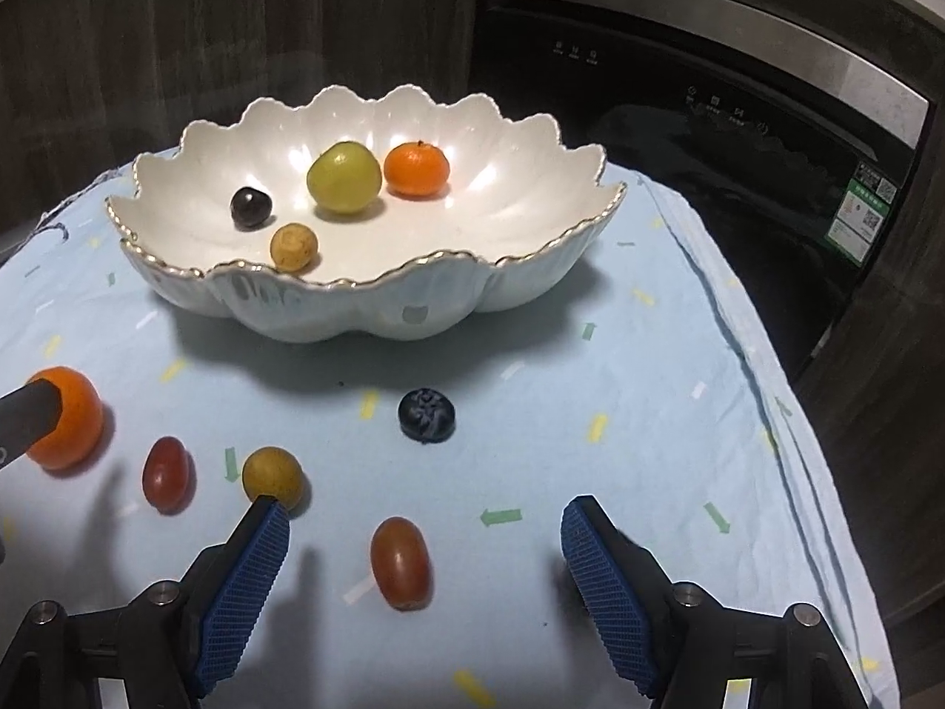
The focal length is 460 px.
Please work out how wide the dark cherry @ (424, 412) is. Give it in cm.
Approximately 2.2 centimeters.

I want to know how far the dark cherry @ (424, 412) is from the camera. Give it in cm.
Its depth is about 17.3 centimeters.

Find the distance between the green fruit @ (346, 178) and the white scalloped bowl @ (523, 204). Give it in cm.
About 11.6 centimeters, straight-line.

What distance is the green fruit @ (346, 178) from the camera at in cm?
Its depth is about 25.7 centimeters.

